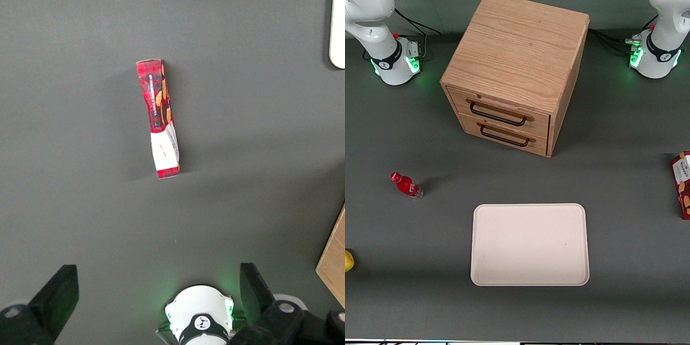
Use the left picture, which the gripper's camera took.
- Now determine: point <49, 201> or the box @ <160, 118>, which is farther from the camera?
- Point <49, 201>.
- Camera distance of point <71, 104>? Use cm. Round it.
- 58 centimetres.
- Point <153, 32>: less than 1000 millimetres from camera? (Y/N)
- Y.
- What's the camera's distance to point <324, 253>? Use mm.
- 688 millimetres.
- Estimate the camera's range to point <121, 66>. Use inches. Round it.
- 22 inches.
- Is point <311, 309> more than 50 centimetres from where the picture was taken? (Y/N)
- Y.
